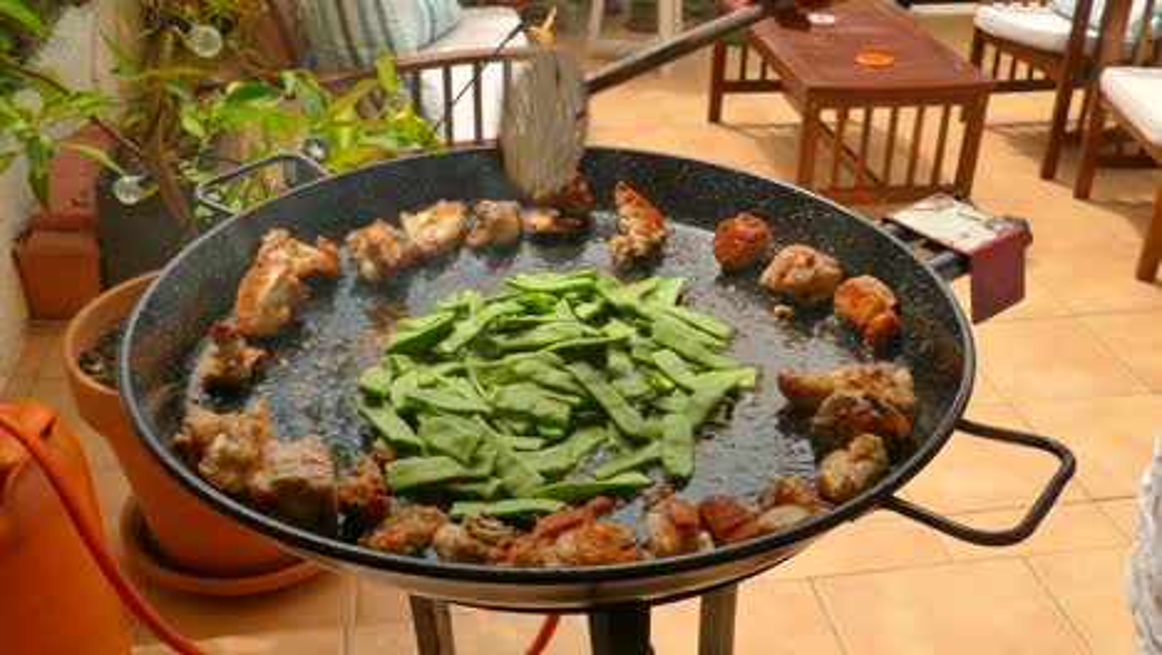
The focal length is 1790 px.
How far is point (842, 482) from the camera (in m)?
0.95
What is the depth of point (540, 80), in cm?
97.9
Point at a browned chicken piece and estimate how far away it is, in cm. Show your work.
Location: (572, 539)
Endpoints: (492, 559), (629, 534)
Apparent size = √((629 − 492)² + (559 − 534)²) = 139 px
Physical size ≈ 7.1 cm
Depth = focal length × physical size ÷ apparent size = 1790 × 7.1 ÷ 139 = 91.4 cm
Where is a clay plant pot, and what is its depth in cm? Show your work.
Location: (147, 477)
Endpoints: (73, 318), (232, 576)
Apparent size = √((232 − 73)² + (576 − 318)²) = 303 px
Physical size ≈ 24.1 cm
Depth = focal length × physical size ÷ apparent size = 1790 × 24.1 ÷ 303 = 142.4 cm
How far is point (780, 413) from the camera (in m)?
1.02
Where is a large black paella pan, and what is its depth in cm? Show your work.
Location: (731, 298)
Endpoints: (127, 328), (1066, 455)
Apparent size = √((1066 − 127)² + (455 − 328)²) = 948 px
Physical size ≈ 56.9 cm
Depth = focal length × physical size ÷ apparent size = 1790 × 56.9 ÷ 948 = 107.4 cm
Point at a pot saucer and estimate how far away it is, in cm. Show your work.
Location: (192, 579)
Endpoints: (122, 542), (314, 576)
Apparent size = √((314 − 122)² + (576 − 542)²) = 195 px
Physical size ≈ 16.1 cm
Depth = focal length × physical size ÷ apparent size = 1790 × 16.1 ÷ 195 = 147.8 cm
